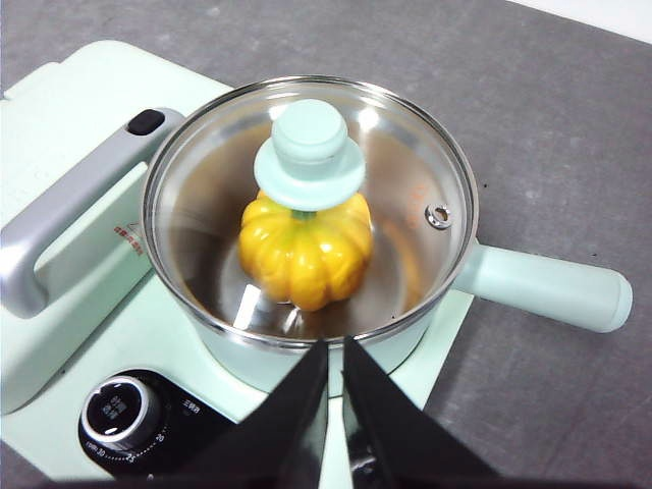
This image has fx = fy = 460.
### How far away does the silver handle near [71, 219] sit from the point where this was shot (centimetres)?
23.7

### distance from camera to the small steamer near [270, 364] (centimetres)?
20.7

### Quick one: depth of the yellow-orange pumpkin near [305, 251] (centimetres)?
24.9

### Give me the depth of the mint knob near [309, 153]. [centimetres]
17.9

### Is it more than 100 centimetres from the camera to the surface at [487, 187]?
Nope.

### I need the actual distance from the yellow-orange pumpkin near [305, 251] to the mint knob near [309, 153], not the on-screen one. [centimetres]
8.0

